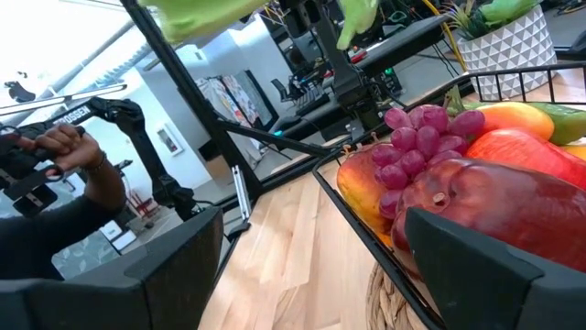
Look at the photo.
If I wanted my jaws lined up with the red apple located at <513, 197>, how far would I slide sideways?
Right: 0.066 metres

Report the depth value at the red apple located at <513, 197>.
Around 0.100 metres

What is the vertical displacement of the red apple located at <513, 197> from the gripper axis in the gripper's frame?
Up: 0.011 metres

